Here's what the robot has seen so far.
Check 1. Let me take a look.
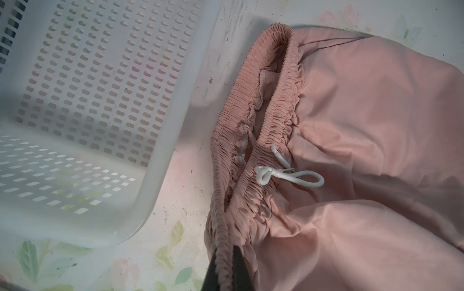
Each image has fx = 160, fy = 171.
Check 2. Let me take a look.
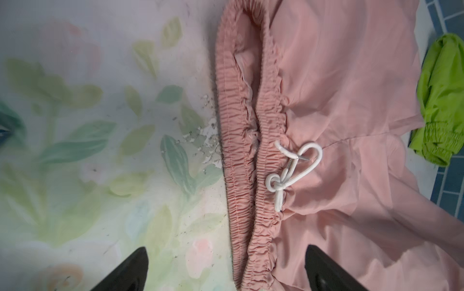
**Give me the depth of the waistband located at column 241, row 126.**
7.1 inches

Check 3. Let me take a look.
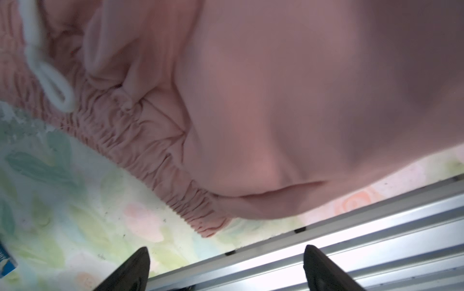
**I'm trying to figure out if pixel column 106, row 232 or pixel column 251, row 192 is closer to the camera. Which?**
Pixel column 251, row 192

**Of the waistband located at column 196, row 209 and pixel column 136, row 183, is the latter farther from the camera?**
Yes

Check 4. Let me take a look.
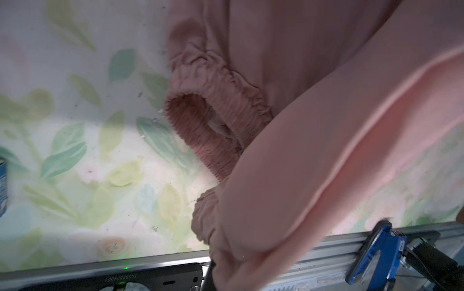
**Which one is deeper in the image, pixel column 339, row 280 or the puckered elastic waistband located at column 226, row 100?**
Pixel column 339, row 280

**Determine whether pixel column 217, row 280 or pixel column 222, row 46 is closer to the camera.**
Pixel column 217, row 280

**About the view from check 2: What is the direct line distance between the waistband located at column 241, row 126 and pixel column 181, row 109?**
2.5 inches

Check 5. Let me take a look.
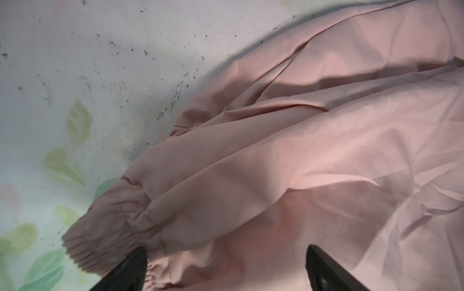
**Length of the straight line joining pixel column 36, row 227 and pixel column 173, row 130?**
4.9 inches

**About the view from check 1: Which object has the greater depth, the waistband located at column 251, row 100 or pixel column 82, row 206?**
The waistband located at column 251, row 100

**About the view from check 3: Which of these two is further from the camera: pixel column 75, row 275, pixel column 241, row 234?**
Pixel column 75, row 275

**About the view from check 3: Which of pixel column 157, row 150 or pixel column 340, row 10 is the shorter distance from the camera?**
Pixel column 340, row 10

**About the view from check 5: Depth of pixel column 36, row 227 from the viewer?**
4.9 inches

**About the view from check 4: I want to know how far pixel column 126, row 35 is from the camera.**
4.7 inches

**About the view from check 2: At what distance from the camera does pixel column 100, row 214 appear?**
5.6 inches

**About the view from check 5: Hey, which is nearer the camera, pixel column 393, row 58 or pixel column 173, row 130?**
Pixel column 173, row 130

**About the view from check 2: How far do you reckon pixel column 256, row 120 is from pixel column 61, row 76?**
6.7 inches

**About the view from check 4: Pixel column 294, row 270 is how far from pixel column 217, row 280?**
12.8 inches

